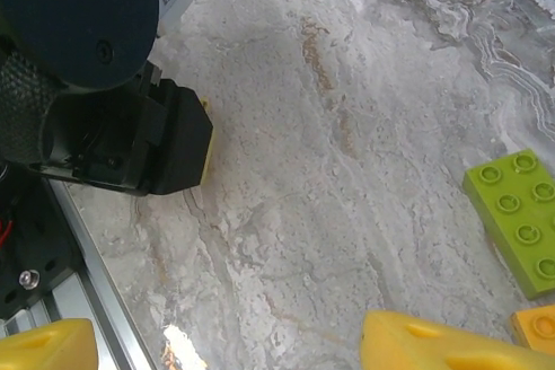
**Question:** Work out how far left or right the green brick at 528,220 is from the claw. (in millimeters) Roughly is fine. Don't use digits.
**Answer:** Right by one hundred forty millimetres.

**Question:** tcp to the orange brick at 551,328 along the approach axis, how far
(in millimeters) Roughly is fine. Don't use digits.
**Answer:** Sixty-five millimetres.

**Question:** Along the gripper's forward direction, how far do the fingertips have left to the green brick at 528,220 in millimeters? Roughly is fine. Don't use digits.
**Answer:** One hundred one millimetres.

